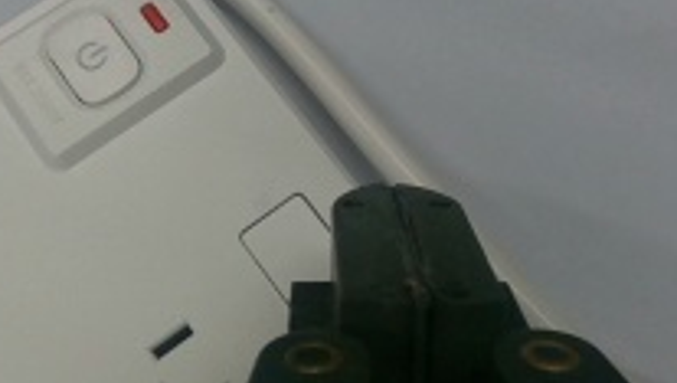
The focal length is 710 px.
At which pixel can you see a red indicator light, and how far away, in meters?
[158,18], 0.134 meters

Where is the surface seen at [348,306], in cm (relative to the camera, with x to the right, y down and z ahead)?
(0.1, 1.2, 7.7)

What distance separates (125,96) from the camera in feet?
0.425

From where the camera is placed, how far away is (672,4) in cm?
16.7

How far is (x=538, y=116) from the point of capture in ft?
0.521

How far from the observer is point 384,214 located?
0.094 metres

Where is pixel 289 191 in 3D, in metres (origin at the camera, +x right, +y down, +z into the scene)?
(-0.009, 0.000, 0.127)

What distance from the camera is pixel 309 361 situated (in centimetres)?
7.2

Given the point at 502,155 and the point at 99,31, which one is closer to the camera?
the point at 99,31

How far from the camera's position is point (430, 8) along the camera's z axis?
0.542 ft

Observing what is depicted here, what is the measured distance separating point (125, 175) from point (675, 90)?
12.1 centimetres

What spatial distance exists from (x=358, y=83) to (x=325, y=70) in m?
0.012

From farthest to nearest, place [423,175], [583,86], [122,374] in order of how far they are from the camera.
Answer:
[583,86]
[423,175]
[122,374]

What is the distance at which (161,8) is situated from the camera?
0.135 m

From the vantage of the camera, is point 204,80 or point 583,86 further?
point 583,86

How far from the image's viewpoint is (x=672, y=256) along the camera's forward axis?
0.496ft
